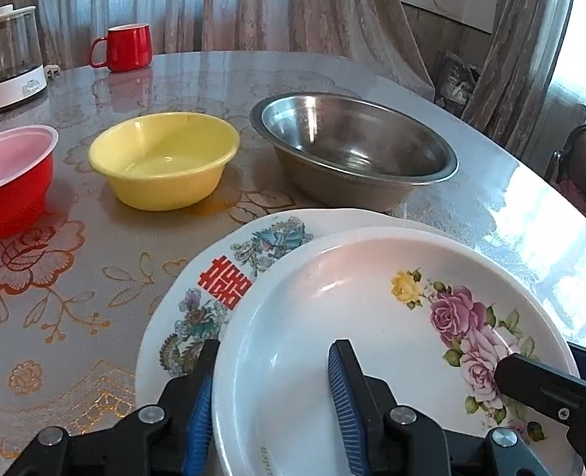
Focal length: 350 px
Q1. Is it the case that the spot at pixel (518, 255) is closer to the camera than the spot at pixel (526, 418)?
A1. Nope.

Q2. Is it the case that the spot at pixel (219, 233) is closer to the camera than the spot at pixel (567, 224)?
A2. Yep.

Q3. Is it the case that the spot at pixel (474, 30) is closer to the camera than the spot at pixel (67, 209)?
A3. Nope.

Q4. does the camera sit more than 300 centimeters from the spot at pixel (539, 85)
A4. Nope.

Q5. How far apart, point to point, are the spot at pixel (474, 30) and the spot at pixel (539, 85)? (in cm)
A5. 82.3 centimeters.

